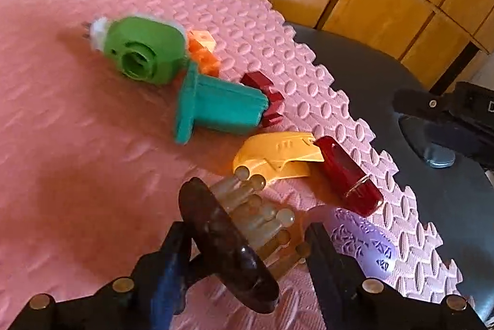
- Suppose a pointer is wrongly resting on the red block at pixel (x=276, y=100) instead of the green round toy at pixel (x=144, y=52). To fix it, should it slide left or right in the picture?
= left
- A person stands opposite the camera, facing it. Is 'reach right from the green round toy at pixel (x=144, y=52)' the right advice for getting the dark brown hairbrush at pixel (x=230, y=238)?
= no
